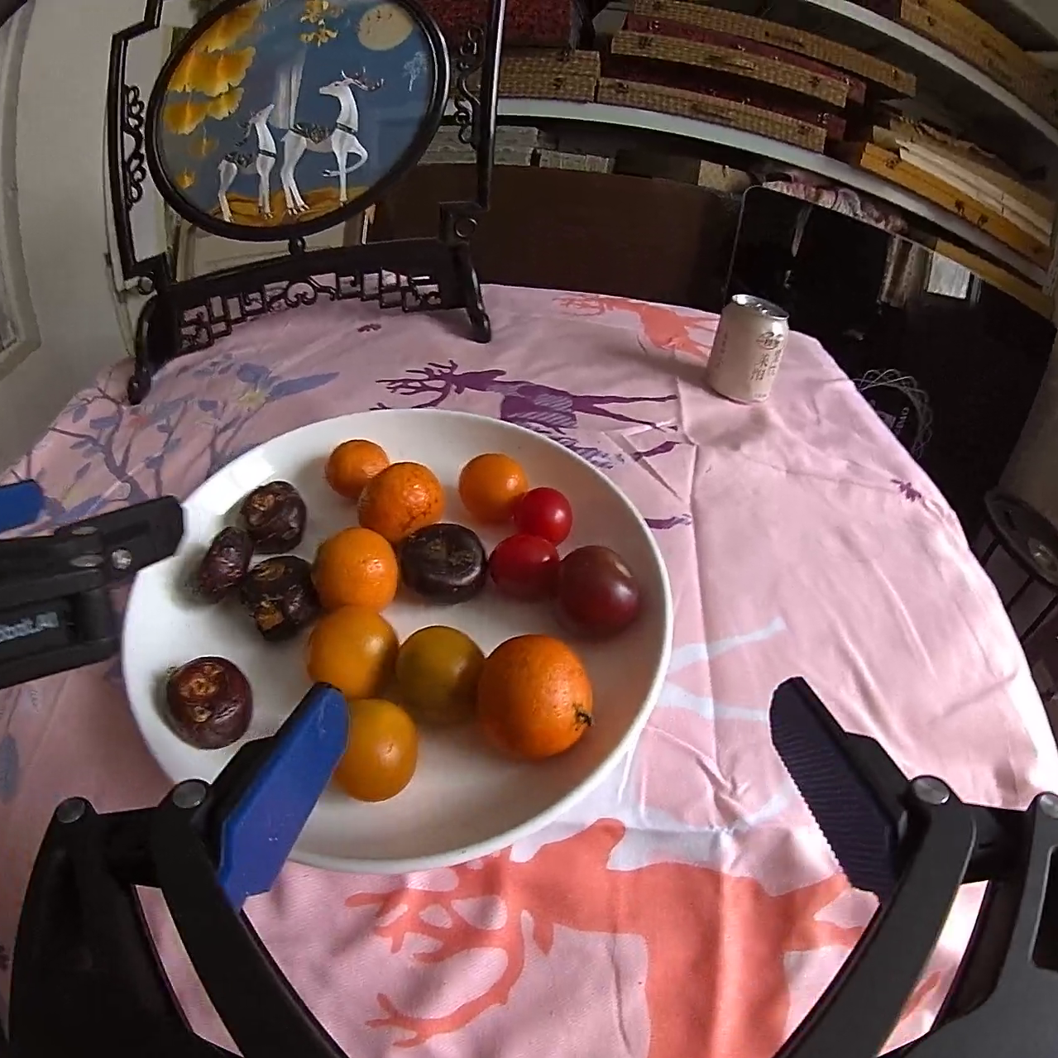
**Which would a lidar pulse from the camera bounce back from sooner: the orange near (535, 692) or the tomato near (544, 513)?**
the orange

**Someone says the tomato near (544, 513) is farther from the camera than the orange near (535, 692). Are they right?**
yes

